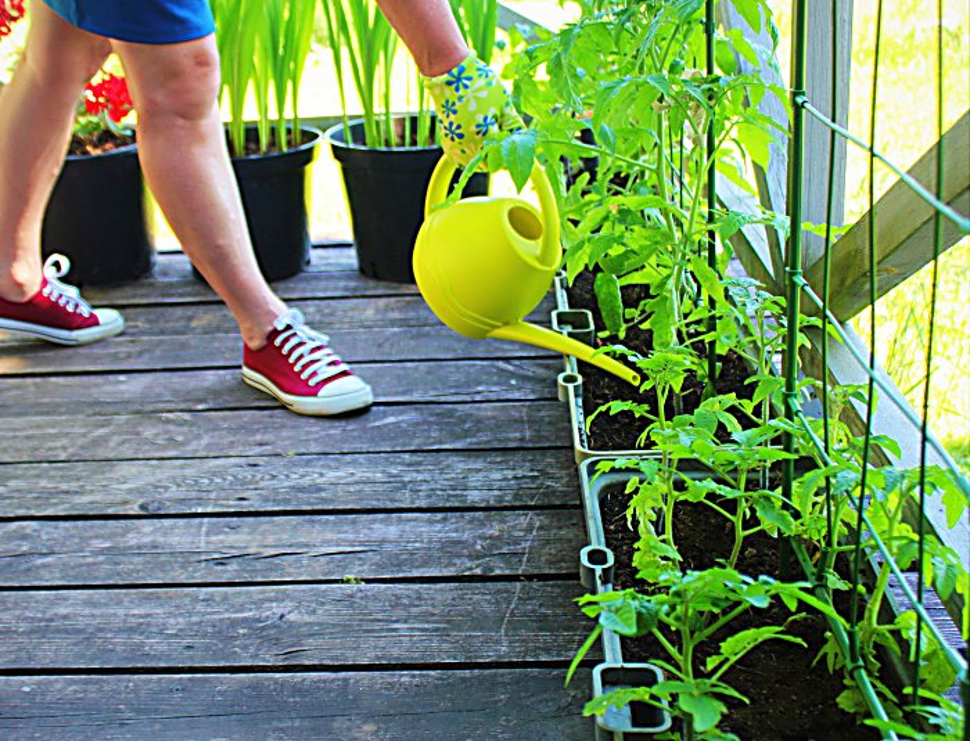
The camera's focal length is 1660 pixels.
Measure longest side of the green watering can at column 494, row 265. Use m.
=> 0.43
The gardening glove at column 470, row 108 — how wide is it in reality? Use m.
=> 0.11
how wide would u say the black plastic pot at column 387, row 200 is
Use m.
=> 0.32
